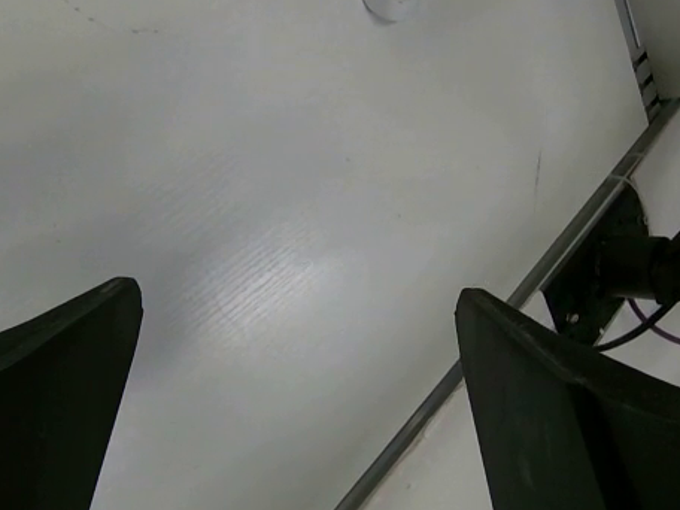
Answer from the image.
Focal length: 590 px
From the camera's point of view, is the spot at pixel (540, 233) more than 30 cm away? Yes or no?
Yes
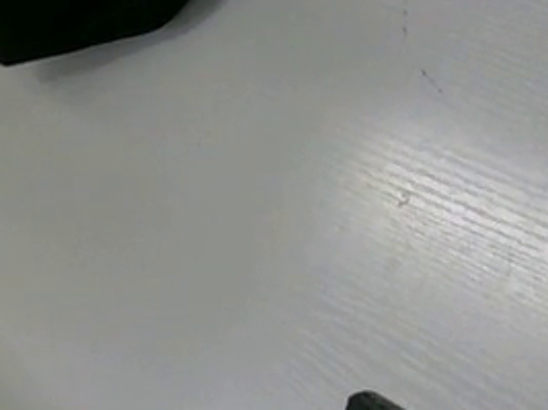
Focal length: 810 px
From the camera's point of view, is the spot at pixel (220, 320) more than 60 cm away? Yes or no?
No
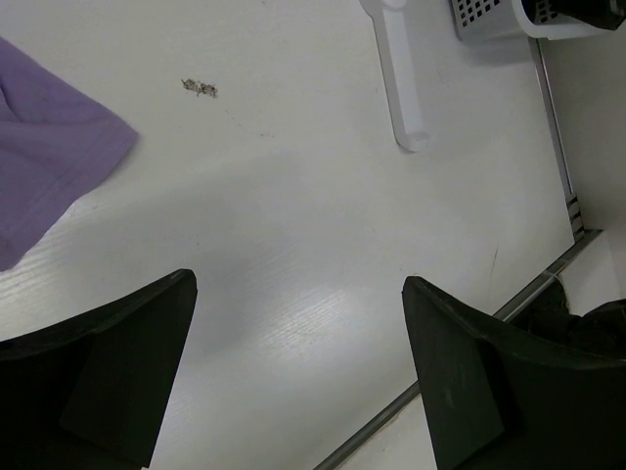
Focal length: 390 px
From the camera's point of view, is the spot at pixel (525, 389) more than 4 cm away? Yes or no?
Yes
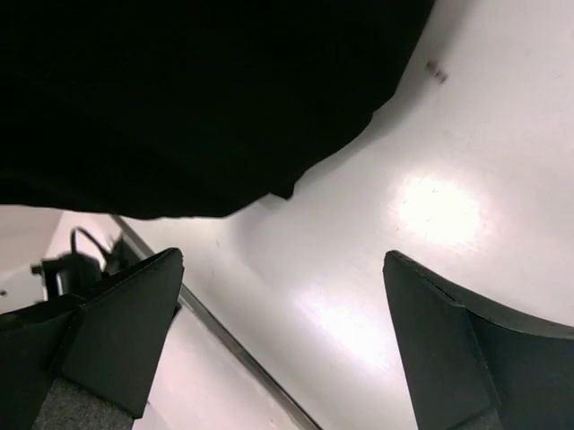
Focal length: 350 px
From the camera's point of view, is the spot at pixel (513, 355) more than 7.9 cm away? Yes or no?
No
